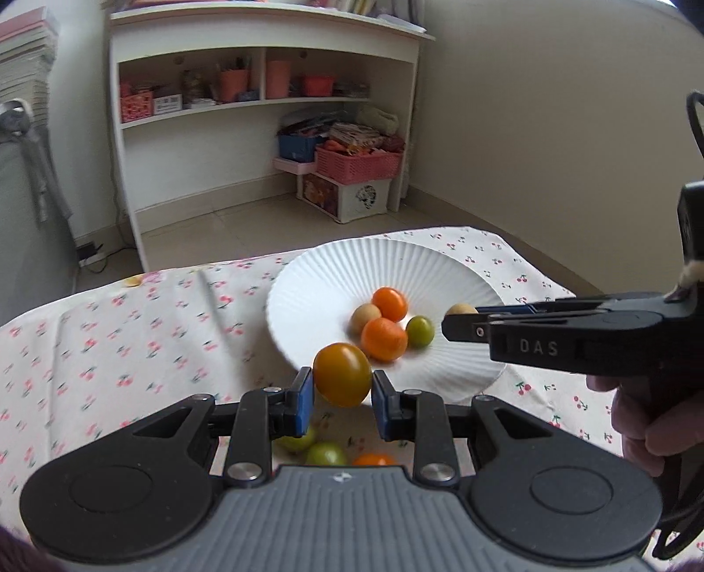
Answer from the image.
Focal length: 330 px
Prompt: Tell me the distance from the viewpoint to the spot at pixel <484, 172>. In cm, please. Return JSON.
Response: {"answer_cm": 102.4}

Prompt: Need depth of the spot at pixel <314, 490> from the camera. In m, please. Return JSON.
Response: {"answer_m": 0.054}

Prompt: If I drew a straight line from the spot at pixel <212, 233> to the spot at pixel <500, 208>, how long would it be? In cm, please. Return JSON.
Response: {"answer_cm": 103.4}

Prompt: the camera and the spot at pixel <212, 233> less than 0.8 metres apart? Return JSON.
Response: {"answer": false}

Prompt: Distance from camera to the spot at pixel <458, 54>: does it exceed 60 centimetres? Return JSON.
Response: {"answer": true}

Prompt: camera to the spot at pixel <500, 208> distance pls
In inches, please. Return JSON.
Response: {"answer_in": 40.8}

